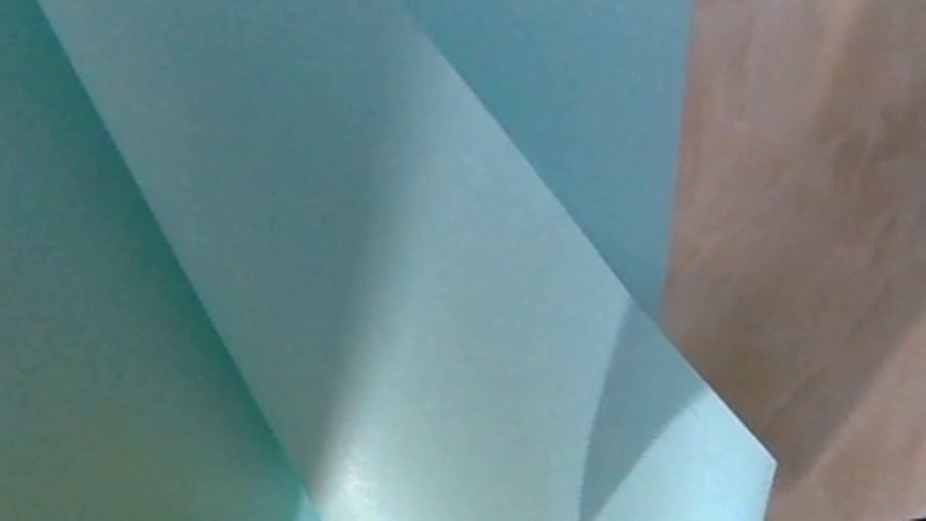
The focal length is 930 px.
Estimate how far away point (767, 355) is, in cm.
14.4
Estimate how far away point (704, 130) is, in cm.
12.1
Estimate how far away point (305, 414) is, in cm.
8.3
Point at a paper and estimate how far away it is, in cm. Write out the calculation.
Location: (441, 348)
Opposite edges: (212, 320), (515, 151)
Span in the image = √((515 - 212)² + (320 - 151)²) = 347 px
Physical span ≈ 3.1 cm
Depth = focal length × physical span / span in the image = 930 × 3.1 / 347 = 8.3 cm
